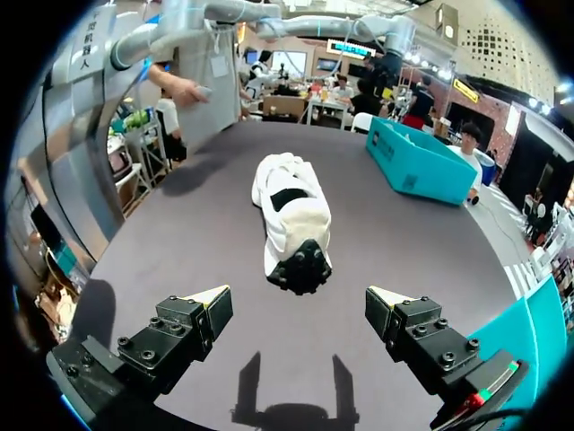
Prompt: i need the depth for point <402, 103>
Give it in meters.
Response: Close to 3.613 m.

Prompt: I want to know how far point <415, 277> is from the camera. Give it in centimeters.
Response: 26.9 cm or so.

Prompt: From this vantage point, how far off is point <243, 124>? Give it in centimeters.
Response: About 85.7 cm from the camera.

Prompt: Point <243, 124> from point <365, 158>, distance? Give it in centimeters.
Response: Just about 63.7 cm.

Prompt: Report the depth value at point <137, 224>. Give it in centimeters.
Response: Depth: 28.8 cm.

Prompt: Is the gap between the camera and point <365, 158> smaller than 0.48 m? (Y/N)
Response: N

